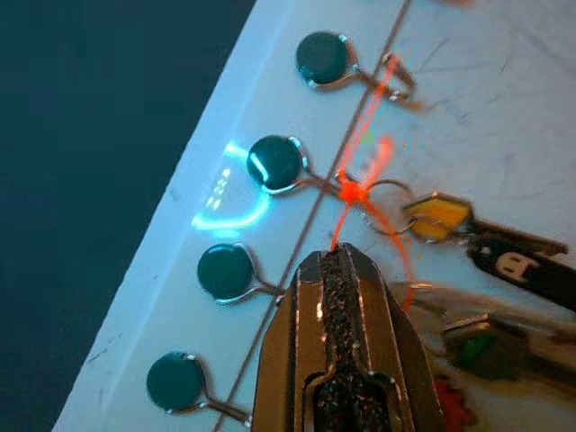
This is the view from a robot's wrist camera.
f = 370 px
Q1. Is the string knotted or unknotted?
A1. It is knotted.

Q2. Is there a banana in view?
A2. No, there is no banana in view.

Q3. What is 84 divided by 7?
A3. 84 divided by 7 is 12.

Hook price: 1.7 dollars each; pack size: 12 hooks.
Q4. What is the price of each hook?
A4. 1.7 dollars

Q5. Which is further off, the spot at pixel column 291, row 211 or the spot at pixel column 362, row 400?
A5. The spot at pixel column 291, row 211

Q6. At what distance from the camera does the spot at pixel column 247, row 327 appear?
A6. About 129 millimetres

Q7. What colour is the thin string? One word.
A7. Orange

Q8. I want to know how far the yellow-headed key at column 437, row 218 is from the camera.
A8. About 116 millimetres

